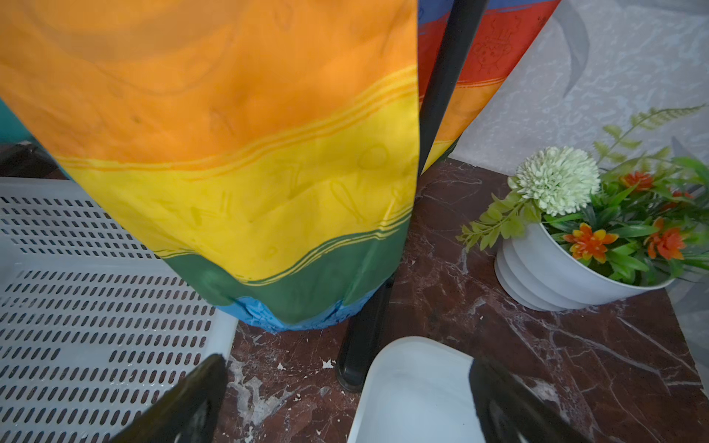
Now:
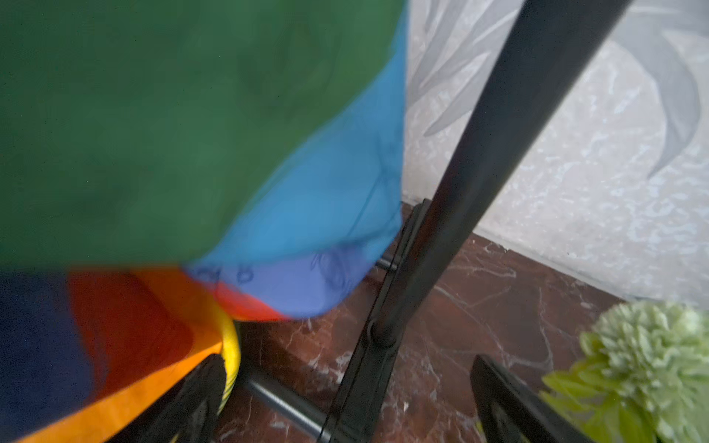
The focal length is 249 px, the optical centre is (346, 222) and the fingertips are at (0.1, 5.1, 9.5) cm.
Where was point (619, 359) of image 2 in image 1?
[524, 181]
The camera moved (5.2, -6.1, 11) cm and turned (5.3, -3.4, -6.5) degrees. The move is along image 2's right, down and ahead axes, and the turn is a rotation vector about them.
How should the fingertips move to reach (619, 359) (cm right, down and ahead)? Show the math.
Same point in image 1: (524, 181)
Lens distortion: small, but non-square pixels can throw off triangulation
Depth ≈ 12.9 cm
Right of the camera ≈ 14.2 cm
Down from the camera ≈ 6.6 cm
Offset = (right, down, depth) − fingertips = (14.2, 6.6, 12.9) − (0.1, 5.1, 9.5) = (14.1, 1.5, 3.4) cm
If I closed now, would that point be between the fingertips? no
